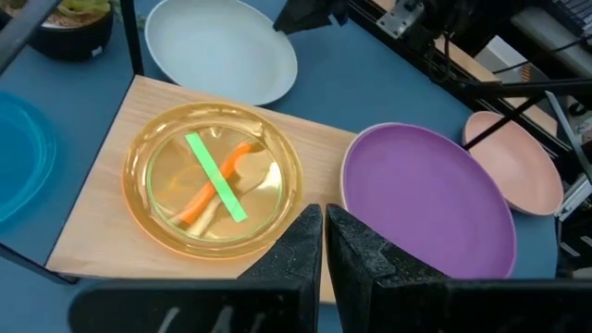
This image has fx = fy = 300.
- Estimate the camera's range to the point at column 152, row 252. Tell me briefly.
- About 23.7 cm from the camera.
- Where along the depth axis is the point at column 141, row 149, counting from the camera? Tell me briefly.
- About 26.2 cm.
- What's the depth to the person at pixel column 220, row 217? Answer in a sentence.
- I can't tell, because I don't see any person.
- Report the depth value at the orange plate at pixel column 215, row 189. Tell me briefly.
- Close to 27.7 cm.
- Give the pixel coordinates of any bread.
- I can't find the bread in this picture.
